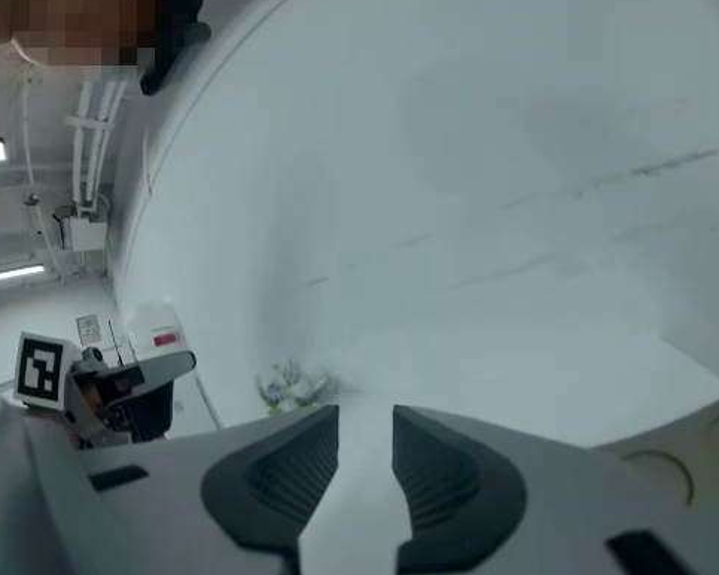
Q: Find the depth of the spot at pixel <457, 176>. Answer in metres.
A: about 0.296 metres
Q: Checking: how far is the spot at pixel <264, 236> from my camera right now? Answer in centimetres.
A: about 50.1 centimetres
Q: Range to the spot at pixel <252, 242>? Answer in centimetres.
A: about 52.4 centimetres
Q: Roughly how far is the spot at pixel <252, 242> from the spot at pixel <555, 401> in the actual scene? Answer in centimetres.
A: about 71.8 centimetres
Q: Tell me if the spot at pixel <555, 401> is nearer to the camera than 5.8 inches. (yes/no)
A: no
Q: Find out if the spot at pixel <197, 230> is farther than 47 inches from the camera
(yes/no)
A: no
